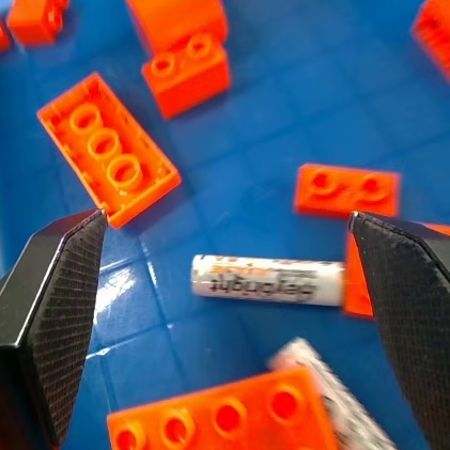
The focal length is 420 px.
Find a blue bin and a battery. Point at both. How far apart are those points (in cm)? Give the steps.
Blue bin: at (338, 63), depth ≈ 18.5 cm
Battery: at (310, 282), depth ≈ 13.9 cm
Offset across the image ≈ 9.2 cm
Depth offset = 18.5 - 13.9 = 4.6 cm
Straight-line distance = √(offset across the image² + depth offset²) = √(9.2² + 4.6²) = 10.3 cm
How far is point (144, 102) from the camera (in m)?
0.199
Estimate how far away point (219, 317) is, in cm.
15.2
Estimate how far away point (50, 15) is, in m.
0.224
